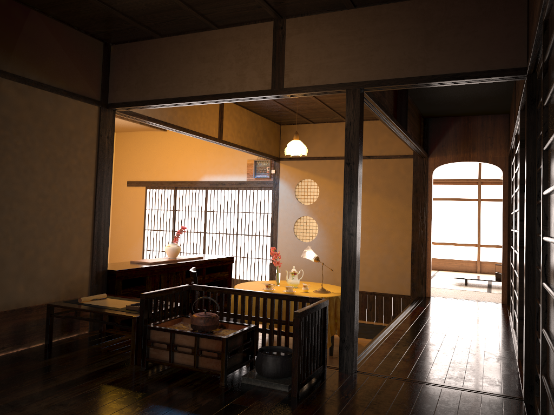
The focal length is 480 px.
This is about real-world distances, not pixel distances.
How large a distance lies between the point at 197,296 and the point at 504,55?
280 cm

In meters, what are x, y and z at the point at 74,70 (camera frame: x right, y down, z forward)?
(-1.71, -1.04, 4.05)

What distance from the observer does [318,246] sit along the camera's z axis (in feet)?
24.8

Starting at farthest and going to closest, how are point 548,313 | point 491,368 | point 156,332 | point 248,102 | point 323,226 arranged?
point 323,226 > point 248,102 > point 491,368 > point 156,332 > point 548,313

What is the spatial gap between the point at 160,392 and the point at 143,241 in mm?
6407

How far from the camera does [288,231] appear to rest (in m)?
7.79

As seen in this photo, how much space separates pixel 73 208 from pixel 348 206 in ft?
7.63

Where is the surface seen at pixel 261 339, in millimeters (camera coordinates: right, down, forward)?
(-196, 1793, 5882)

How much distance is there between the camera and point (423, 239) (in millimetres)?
6906

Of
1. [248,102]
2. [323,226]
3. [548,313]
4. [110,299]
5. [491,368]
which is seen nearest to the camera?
[548,313]

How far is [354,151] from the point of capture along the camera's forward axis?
11.2 ft

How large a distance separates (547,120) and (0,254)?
11.6 feet

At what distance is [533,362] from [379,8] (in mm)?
2518

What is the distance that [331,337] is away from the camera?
5279mm

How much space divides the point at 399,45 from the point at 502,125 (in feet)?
13.0

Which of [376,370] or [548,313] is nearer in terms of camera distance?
[548,313]

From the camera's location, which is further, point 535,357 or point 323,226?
point 323,226

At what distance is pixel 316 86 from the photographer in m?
3.55

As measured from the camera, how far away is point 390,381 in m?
3.18

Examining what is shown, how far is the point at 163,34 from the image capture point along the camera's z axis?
413 centimetres

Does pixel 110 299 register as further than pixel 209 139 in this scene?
No

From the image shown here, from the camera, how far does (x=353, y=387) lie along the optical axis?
3037 millimetres

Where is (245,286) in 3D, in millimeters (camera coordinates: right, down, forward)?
(-362, 1076, 5574)
